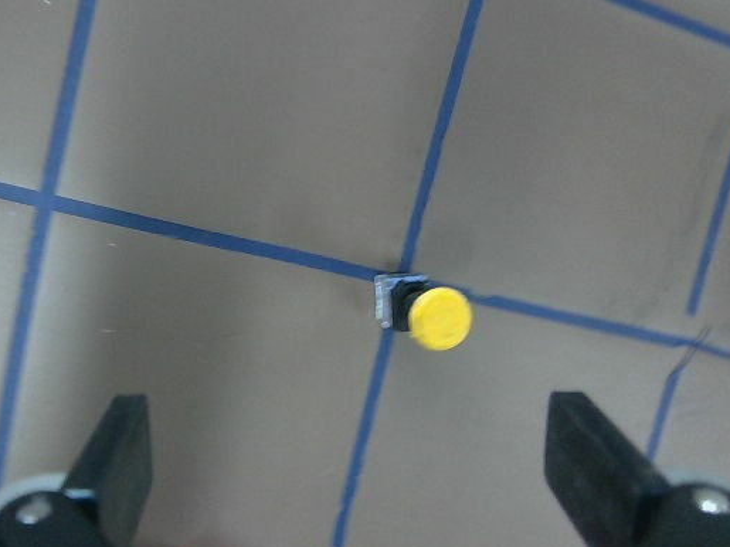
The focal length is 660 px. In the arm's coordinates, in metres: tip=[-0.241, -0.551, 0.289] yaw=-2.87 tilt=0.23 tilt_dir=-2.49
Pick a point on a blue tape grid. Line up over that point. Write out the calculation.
Blue tape grid: pixel (47, 200)
Where the gripper would land: (233, 255)
Error right in the picture ≈ -0.114 m
Error up in the picture ≈ 0.039 m
Picture right, in the arm's axes = (cos(yaw), sin(yaw)) = (cos(-2.87), sin(-2.87)) = (-0.963, -0.268)
Picture up, in the arm's axes = (-sin(yaw), cos(yaw)) = (0.268, -0.963)
Move = error right × picture right + error up × picture up = -0.114 × (-0.963, -0.268) + 0.039 × (0.268, -0.963) = (0.120, -0.007) m
New position = tip + move = (-0.241, -0.551) + (0.120, -0.007) = (-0.121, -0.558) m
Length of the move = √(0.120² + (-0.007)²) = 0.120 m
Lined up before moving (within 0.02 m)? 0.120 ≥ 0.02, so no
